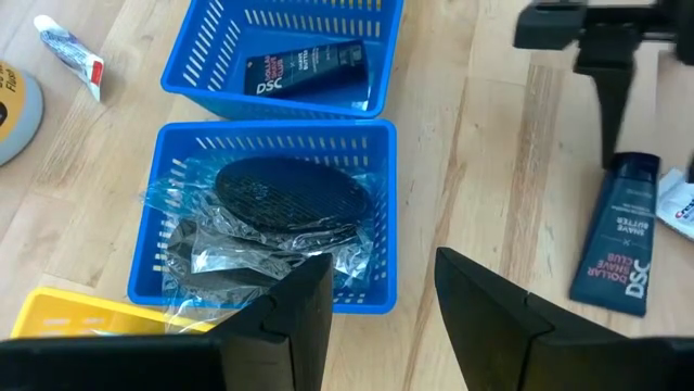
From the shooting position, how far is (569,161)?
0.836 feet

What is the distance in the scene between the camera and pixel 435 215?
25.3 cm

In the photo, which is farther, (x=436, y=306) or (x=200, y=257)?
(x=436, y=306)

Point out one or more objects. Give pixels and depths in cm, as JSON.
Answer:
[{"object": "blue trays", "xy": [373, 235], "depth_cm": 21.2}, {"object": "dark tube", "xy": [304, 72], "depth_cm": 27.0}]

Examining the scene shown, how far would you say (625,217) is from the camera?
22.4 centimetres

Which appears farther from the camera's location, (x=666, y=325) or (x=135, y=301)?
(x=666, y=325)

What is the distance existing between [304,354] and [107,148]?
1.000 ft

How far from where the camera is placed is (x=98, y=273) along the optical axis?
0.26 meters

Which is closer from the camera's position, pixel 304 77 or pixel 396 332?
pixel 396 332

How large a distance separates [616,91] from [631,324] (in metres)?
0.15

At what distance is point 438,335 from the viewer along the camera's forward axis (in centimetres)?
23.1

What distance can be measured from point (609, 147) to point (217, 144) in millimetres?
254

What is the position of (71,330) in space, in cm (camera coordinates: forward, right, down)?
(21.5, -17.3, 8.1)

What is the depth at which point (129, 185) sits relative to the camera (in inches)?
11.05

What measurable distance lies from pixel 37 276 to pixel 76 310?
9.5 cm

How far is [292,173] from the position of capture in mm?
218

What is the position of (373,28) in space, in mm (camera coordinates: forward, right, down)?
(284, 19, -138)

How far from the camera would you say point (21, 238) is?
0.28m
